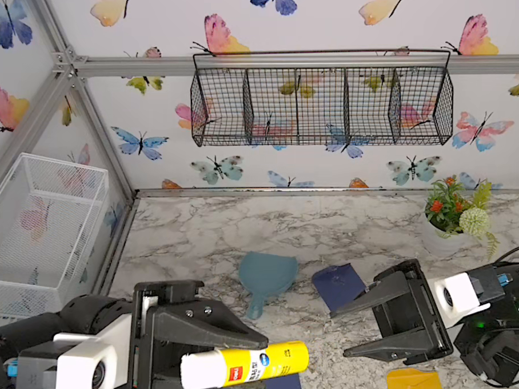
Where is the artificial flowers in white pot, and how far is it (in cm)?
(451, 209), 99.1 cm
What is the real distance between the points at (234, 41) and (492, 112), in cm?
64.9
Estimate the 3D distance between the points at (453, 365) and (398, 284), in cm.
59.0
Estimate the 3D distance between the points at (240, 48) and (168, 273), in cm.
55.6
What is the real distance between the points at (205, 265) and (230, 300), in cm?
12.1
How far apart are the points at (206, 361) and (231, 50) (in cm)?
79.0
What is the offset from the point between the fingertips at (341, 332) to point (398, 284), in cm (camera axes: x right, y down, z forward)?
5.7, -4.3, 1.8
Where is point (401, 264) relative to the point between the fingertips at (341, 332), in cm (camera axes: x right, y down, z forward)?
6.5, -6.1, 4.5
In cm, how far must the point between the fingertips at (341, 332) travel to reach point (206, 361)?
12.4
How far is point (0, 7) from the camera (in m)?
0.78
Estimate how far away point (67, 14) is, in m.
0.89
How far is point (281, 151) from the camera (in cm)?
117.8
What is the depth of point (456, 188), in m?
1.00
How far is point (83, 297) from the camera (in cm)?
39.8
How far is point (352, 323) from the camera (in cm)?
98.0
